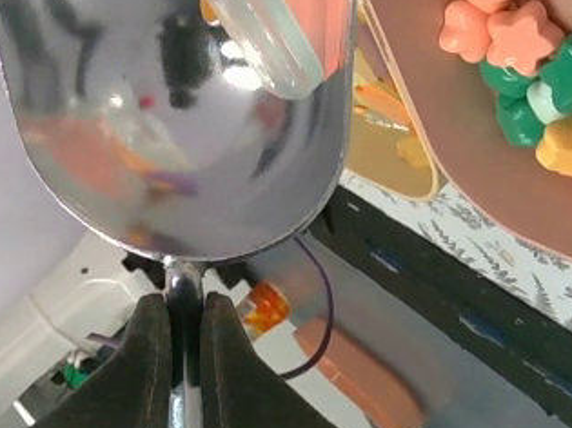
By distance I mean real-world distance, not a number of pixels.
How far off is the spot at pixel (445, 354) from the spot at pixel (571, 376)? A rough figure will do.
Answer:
About 0.17 metres, straight-line.
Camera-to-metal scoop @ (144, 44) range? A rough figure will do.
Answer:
0.12 metres or so.
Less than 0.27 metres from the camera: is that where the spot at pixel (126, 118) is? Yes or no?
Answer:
yes
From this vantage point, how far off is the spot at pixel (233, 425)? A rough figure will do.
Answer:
The depth is 0.08 metres.
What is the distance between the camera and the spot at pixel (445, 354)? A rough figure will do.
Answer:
Its depth is about 0.61 metres.
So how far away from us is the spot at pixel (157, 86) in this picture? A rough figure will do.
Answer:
I'd say 0.12 metres.
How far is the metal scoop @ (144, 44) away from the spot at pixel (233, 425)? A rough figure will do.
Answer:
About 0.07 metres apart.
